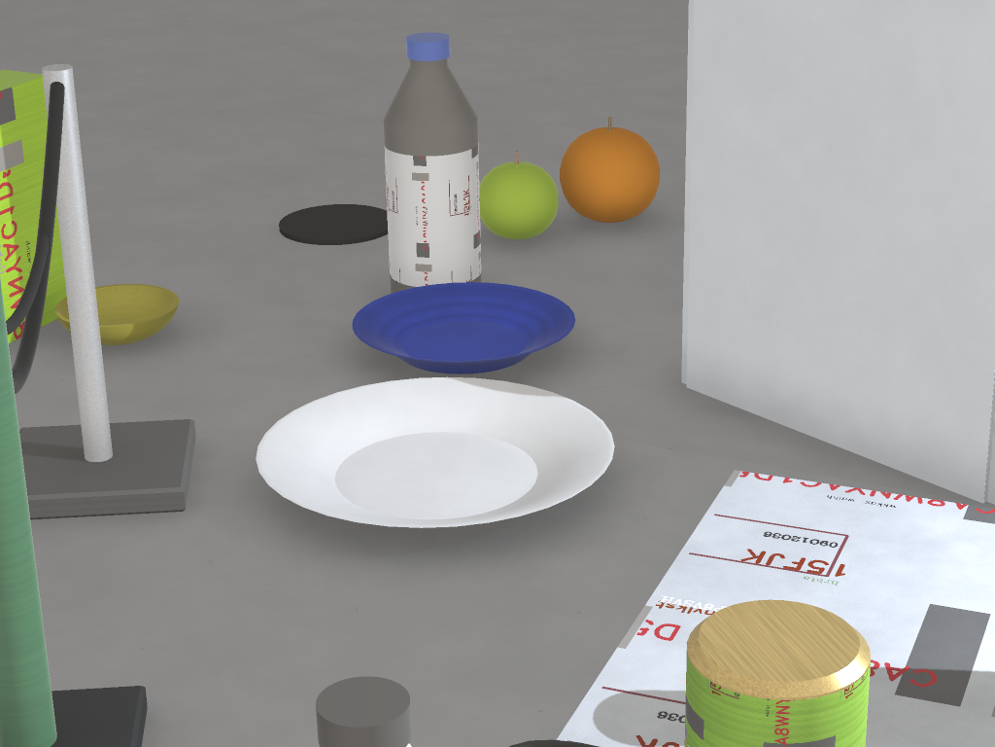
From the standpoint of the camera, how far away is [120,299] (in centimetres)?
135.9

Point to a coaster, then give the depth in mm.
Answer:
(335, 225), 1535 mm

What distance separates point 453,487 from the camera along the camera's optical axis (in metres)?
1.093

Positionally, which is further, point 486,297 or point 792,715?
point 486,297

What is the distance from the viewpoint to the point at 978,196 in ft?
3.343

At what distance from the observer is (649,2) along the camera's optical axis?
7.577ft

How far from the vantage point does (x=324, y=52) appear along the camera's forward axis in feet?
6.902

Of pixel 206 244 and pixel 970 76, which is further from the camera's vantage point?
pixel 206 244

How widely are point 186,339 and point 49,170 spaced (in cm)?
34.7

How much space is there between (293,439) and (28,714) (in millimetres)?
331

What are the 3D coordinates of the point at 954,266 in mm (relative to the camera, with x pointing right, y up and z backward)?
(245, 58, -1043)

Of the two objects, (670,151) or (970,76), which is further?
(670,151)

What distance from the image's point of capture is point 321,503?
105.4 cm

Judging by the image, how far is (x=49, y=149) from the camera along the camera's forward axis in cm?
99.5

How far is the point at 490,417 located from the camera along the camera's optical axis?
1.169 metres

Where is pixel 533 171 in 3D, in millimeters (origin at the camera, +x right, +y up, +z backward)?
(28, 154, -1483)

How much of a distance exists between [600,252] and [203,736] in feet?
2.255

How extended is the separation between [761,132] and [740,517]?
0.747 ft

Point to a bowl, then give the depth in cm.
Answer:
[128, 311], 135.6 cm
